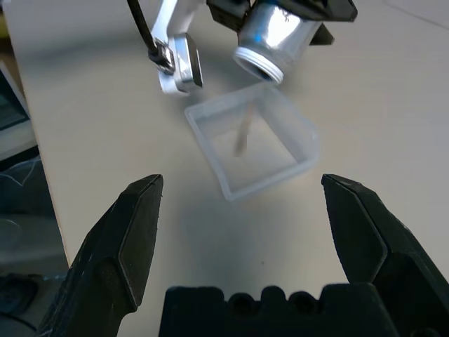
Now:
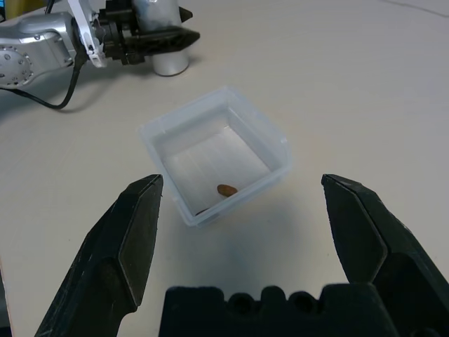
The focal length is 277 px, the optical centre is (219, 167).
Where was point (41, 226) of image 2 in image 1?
[94, 186]
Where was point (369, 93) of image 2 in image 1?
[392, 103]
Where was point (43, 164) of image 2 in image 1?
[93, 132]
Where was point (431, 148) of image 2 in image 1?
[441, 160]
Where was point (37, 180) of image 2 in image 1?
[88, 146]
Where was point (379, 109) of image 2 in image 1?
[399, 119]
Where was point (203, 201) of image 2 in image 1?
[237, 181]
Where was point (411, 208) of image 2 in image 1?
[416, 208]
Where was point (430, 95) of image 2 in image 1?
[447, 112]
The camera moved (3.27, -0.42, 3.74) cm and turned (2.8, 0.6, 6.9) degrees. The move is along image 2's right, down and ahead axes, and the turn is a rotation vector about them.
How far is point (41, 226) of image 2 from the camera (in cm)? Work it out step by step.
In image 1: (94, 186)
Lens distortion: small
Without the rotation = (94, 186) rotated by (-2.8, -0.6, -6.9) degrees = (94, 215)
Parallax in x = 94 - 41 = 53 px
Pixels from centre = 94 - 219 = -125 px
Depth = (focal length * move right - pixels from centre * move ahead) / parallax = (277 * 3.27 - (-125) * 3.74) / 53 = (905.79 - (-467.5)) / 53 = 1373.29 / 53 = 25.9 cm
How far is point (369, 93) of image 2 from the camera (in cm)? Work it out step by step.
In image 1: (392, 103)
Lens distortion: small
Without the rotation = (392, 103) rotated by (-2.8, -0.6, -6.9) degrees = (378, 98)
Parallax in x = 378 - 369 = 9 px, too small to triangulate
Depth ≈ 31.5 cm
